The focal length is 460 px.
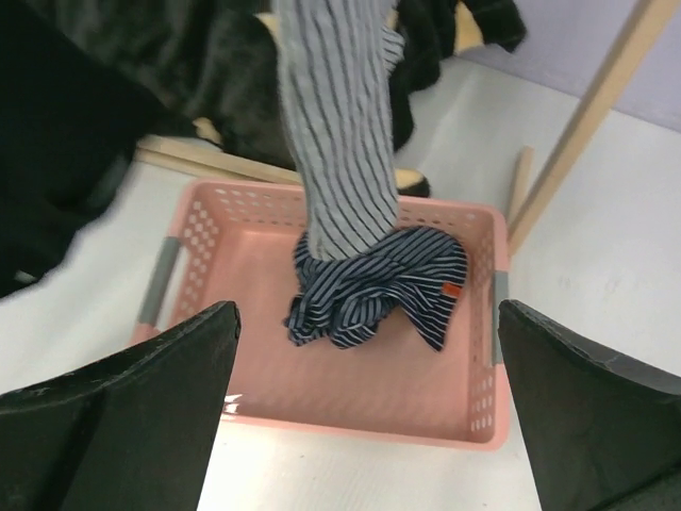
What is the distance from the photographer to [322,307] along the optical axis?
0.375 meters

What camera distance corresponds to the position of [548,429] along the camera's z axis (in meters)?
0.105

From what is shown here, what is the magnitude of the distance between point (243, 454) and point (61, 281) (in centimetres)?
26.3

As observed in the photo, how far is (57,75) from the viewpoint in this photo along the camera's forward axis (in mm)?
174

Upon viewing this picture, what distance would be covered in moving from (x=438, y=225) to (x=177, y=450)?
368 millimetres

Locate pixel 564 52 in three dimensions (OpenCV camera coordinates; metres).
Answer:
(0.273, -0.247, 0.540)

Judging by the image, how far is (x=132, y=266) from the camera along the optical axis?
49.6 cm

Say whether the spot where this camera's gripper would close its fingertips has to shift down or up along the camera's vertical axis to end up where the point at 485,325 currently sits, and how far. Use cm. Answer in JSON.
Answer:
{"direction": "down", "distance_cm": 4.4}

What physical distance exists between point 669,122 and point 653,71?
77 millimetres

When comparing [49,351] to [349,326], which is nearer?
[349,326]

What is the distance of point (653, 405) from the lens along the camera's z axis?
0.065 m

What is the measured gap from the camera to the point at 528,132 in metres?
0.552

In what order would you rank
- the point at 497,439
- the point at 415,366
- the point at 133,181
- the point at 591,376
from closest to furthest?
the point at 591,376
the point at 497,439
the point at 415,366
the point at 133,181

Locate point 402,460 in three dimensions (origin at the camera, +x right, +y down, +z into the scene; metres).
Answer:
(0.055, 0.179, 0.398)

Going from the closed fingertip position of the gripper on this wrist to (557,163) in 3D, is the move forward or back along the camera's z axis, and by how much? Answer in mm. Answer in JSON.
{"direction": "forward", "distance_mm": 175}

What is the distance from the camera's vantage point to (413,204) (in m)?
0.422

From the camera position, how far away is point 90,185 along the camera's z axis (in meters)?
0.198

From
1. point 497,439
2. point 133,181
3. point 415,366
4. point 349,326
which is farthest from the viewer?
point 133,181

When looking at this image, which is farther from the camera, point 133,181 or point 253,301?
point 133,181

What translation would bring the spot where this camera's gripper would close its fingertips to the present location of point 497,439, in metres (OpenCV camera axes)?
(0.105, 0.116, 0.175)

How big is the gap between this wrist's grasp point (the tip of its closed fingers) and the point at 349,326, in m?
0.225

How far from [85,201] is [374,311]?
0.232 m

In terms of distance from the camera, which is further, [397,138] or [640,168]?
[640,168]

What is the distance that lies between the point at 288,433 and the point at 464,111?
0.427 metres

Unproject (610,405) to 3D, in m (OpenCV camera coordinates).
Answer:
(0.047, 0.026, 0.077)

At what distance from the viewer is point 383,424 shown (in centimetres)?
41.0

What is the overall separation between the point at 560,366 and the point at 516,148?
1.634 feet
